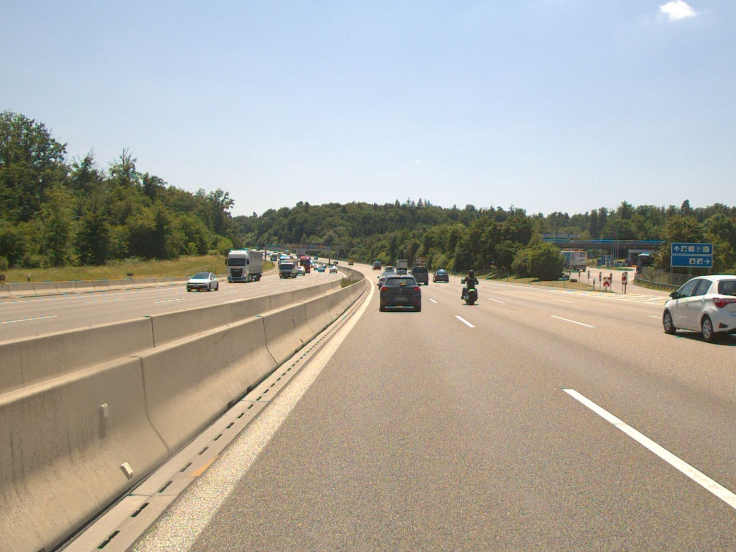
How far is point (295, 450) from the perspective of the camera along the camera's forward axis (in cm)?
670

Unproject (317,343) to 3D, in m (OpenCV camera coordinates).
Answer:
(-1.10, 1.40, 17.02)

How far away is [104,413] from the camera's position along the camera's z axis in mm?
5393

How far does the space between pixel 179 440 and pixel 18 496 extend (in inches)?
97.5

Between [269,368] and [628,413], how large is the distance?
533 centimetres

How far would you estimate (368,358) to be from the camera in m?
13.8

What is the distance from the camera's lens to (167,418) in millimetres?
6765

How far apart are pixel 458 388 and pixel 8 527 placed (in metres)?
7.10

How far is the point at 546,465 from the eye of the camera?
616 cm

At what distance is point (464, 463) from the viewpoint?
625 centimetres

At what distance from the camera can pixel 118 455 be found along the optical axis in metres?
5.54

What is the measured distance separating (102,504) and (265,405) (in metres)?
4.23

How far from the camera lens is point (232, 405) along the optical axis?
29.6 ft

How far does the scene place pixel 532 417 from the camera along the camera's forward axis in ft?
27.0

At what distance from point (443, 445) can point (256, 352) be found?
16.7 ft

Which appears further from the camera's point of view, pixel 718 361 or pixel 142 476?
pixel 718 361

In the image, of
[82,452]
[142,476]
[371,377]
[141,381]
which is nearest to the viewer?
[82,452]

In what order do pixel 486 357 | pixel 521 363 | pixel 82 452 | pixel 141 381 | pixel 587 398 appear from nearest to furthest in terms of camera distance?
pixel 82 452 → pixel 141 381 → pixel 587 398 → pixel 521 363 → pixel 486 357

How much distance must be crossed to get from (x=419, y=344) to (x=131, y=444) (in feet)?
36.4

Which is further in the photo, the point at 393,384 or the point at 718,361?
the point at 718,361

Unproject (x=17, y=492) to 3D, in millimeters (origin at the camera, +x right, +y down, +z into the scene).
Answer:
(-1841, 1083, 4184)

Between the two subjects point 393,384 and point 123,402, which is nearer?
point 123,402

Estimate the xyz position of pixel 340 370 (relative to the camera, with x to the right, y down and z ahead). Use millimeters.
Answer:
(-436, 1407, 12168)
